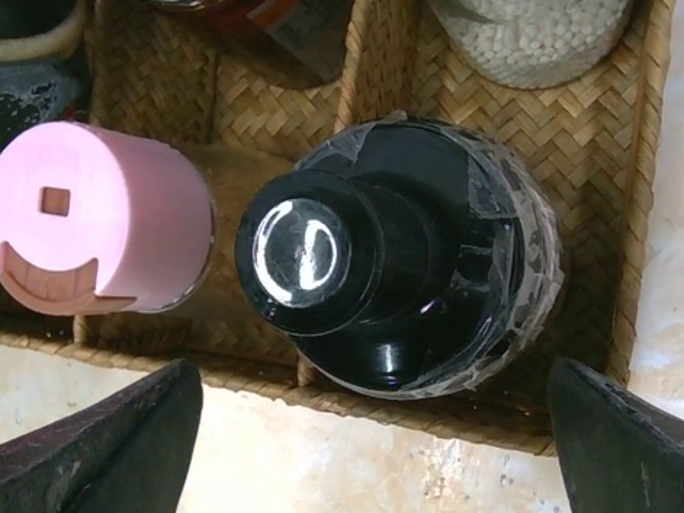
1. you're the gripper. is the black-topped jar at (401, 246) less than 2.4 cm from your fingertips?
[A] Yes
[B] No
B
